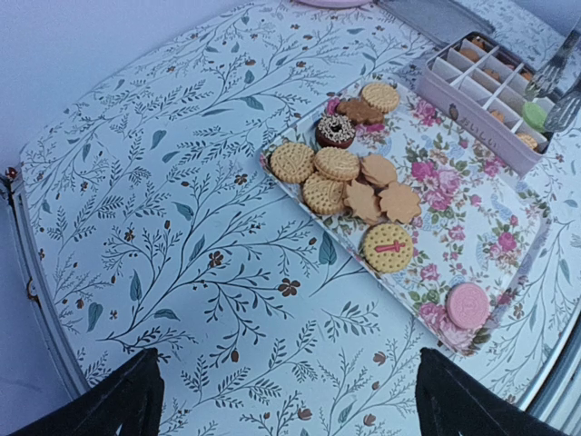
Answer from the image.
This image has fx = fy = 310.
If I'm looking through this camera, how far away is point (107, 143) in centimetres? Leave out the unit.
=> 36.8
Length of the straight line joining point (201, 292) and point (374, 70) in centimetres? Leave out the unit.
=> 36.0
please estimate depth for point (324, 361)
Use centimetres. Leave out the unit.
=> 24.6
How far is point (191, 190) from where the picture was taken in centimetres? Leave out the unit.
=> 32.6
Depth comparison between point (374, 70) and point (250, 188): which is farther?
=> point (374, 70)
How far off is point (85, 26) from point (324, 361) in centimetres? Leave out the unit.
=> 54.5
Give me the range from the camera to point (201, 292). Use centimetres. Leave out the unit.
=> 27.9
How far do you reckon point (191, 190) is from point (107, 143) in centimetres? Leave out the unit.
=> 16.4
